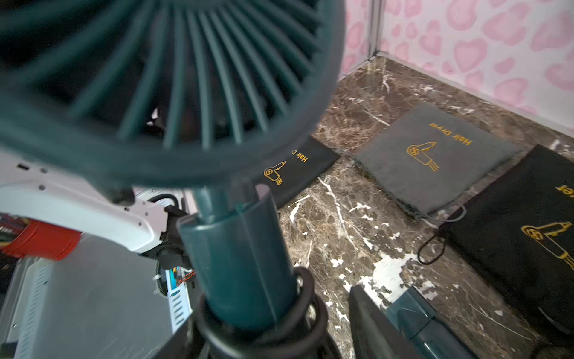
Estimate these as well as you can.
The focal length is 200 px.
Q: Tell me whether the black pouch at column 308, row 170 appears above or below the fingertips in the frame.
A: above
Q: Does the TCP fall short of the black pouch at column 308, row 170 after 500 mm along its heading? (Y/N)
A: N
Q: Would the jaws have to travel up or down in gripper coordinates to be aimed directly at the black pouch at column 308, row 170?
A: down
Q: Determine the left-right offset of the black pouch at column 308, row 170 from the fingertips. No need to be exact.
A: 53 mm right
